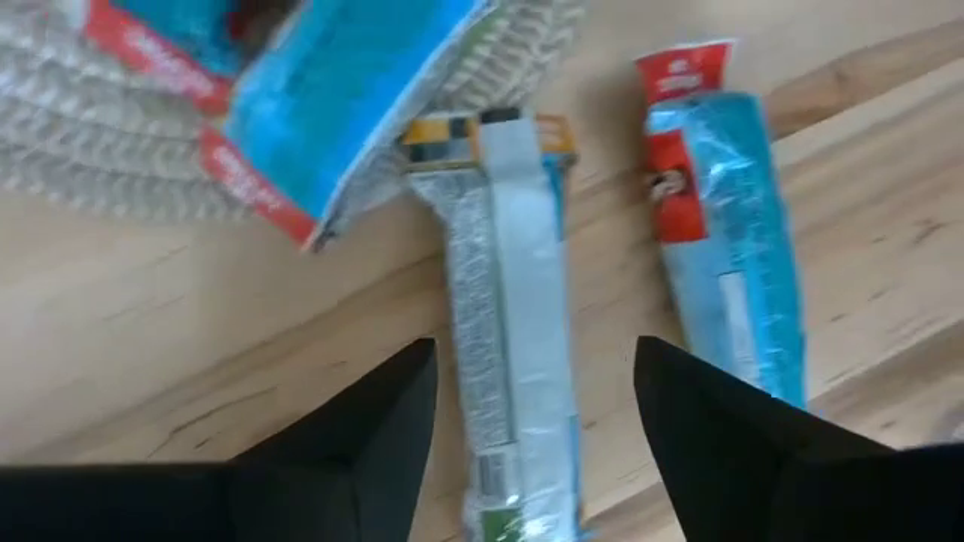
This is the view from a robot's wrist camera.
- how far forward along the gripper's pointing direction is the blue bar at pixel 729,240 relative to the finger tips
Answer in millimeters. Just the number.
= 21
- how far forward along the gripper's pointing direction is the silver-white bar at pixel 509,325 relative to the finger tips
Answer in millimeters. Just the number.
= 8
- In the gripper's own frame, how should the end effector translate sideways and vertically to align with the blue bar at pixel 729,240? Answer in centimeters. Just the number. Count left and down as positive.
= -5.0, -2.0
